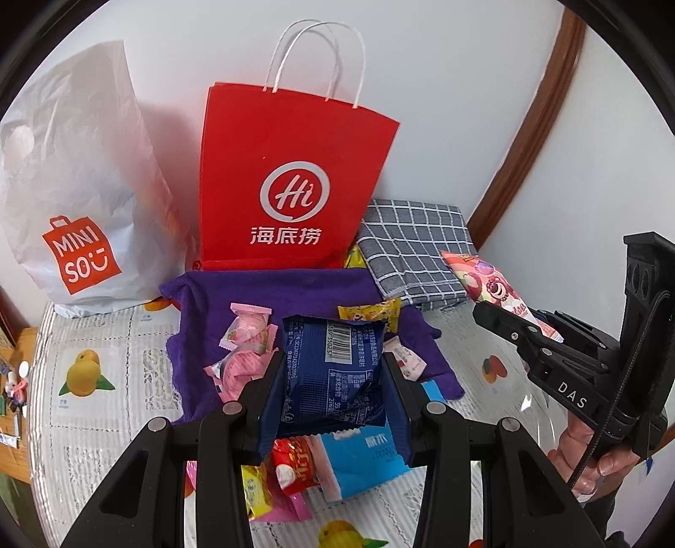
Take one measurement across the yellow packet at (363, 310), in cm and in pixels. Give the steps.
True size ≈ 8.9 cm
Opposite edges: (339, 306), (399, 316)
Size in pixels = sqrt((399 - 339)^2 + (316 - 306)^2) = 61 px
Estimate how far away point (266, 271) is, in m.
0.35
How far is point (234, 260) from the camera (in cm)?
33.3
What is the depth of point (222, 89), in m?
0.17
